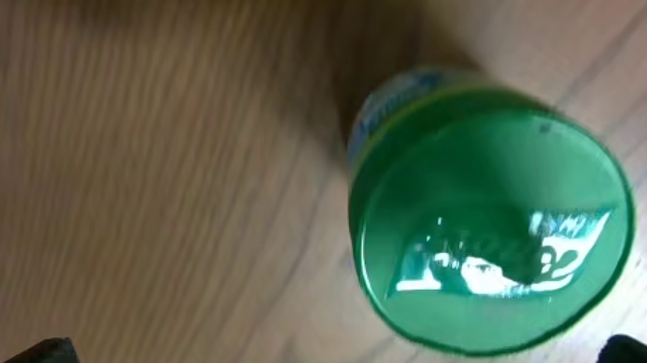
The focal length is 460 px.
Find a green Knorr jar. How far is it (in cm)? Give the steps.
Pixel: (493, 213)
Endpoints: (349, 211), (633, 211)
Size in the image = 633 − 349 = 284 px
Physical size ≈ 6.4 cm
Distance = focal length × physical size / size in the image = 460 × 6.4 / 284 = 10.4 cm
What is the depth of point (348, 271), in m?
0.206
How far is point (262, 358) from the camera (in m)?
0.226
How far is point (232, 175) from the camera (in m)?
0.188
